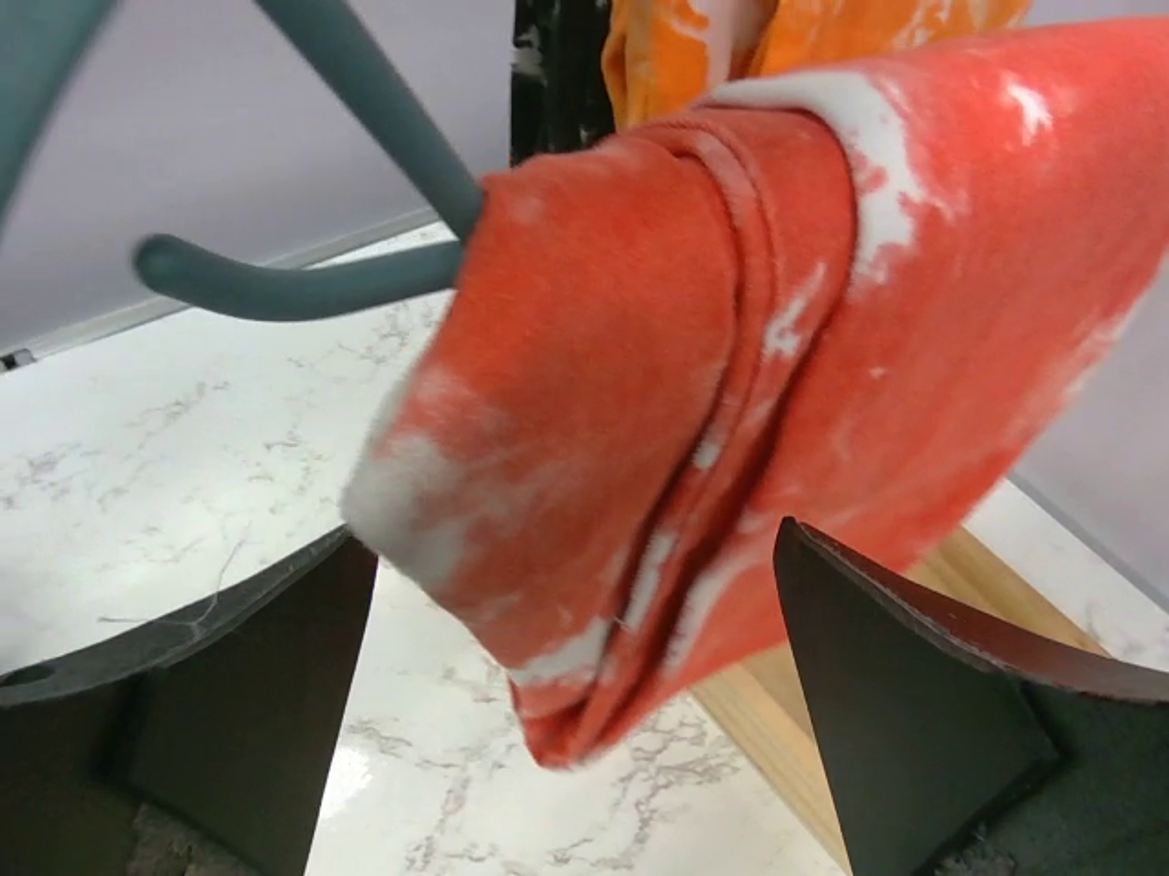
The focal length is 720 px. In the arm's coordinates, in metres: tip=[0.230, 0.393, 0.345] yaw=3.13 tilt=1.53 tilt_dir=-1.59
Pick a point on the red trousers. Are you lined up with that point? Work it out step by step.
Red trousers: pixel (733, 312)
Spot straight below the gripper: (572, 539)
Offset right in the image ≈ 0.017 m
Offset up in the image ≈ 0.010 m
Image right, in the arm's axes = (cos(yaw), sin(yaw)) = (cos(3.13), sin(3.13)) = (-1.000, 0.012)
Image up, in the arm's axes = (-sin(yaw), cos(yaw)) = (-0.012, -1.000)
Move = offset right * image right + offset up * image up = 0.017 * (-1.000, 0.012) + 0.010 * (-0.012, -1.000) = (-0.017, -0.010) m
Target = tip + move = (0.230, 0.393) + (-0.017, -0.010) = (0.213, 0.383) m
Distance to move = sqrt((-0.017)^2 + (-0.010)^2) = 0.01972 m
Lined up (within 0.02 m)? 0.01972 < 0.02, so yes
